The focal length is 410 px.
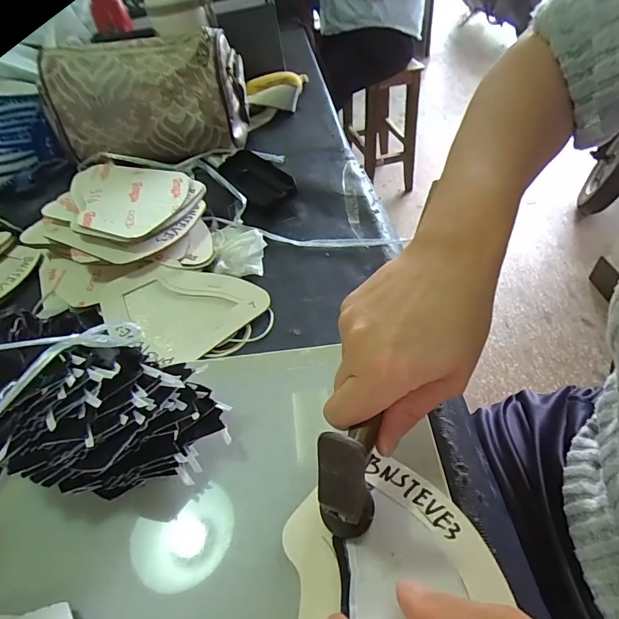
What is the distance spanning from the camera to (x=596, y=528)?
0.281 metres

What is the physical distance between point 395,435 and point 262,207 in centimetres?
32.2

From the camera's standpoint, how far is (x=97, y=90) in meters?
0.493

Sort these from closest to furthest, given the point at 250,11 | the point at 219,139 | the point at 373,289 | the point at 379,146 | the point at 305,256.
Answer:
the point at 373,289
the point at 305,256
the point at 219,139
the point at 250,11
the point at 379,146

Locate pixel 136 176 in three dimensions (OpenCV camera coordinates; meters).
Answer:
(-0.192, -0.147, 0.450)

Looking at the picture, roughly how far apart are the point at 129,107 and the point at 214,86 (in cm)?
10.9

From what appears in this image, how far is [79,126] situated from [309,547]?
1.790 feet

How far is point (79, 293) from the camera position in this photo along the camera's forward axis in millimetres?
391

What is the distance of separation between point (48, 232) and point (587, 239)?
5.322 feet

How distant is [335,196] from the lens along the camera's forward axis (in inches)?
19.12

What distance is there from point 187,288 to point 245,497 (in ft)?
0.670

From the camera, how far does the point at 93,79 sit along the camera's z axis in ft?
1.612

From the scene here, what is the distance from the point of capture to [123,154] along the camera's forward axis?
52.6 centimetres

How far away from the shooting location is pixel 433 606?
6.99 inches

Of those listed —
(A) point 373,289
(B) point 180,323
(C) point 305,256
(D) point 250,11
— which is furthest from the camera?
(D) point 250,11

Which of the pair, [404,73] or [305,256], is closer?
[305,256]

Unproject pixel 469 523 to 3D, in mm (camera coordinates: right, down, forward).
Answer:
(86, 115, 217)

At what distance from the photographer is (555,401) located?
0.407 meters

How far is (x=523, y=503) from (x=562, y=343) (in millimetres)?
967

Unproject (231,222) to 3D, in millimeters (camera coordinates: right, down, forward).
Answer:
(-87, -98, 453)

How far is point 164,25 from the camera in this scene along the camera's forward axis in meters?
0.593

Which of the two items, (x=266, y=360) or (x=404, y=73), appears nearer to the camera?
(x=266, y=360)

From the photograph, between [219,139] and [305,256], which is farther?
[219,139]
